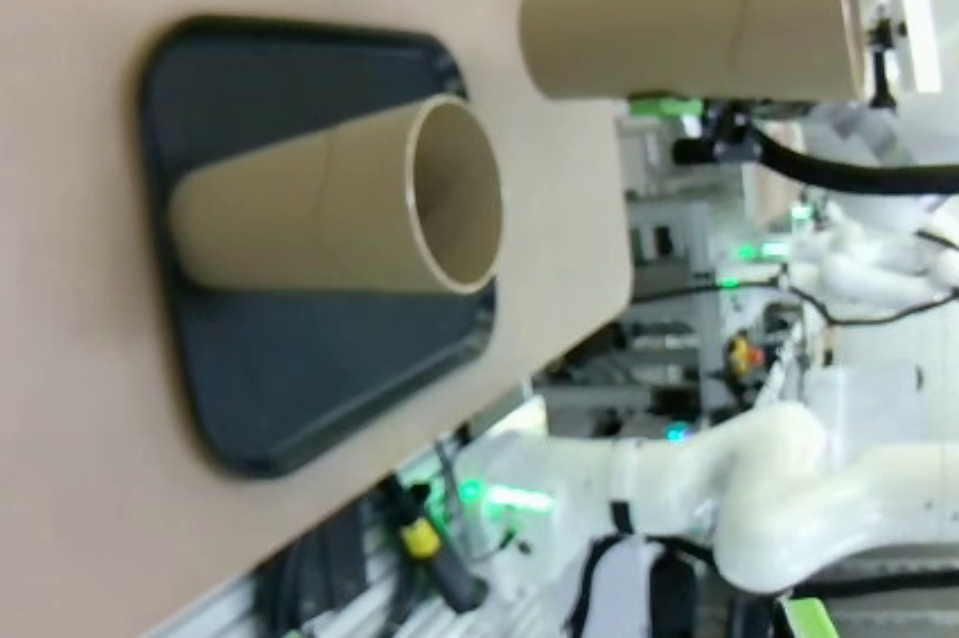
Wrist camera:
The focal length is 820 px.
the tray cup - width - 72 mm.
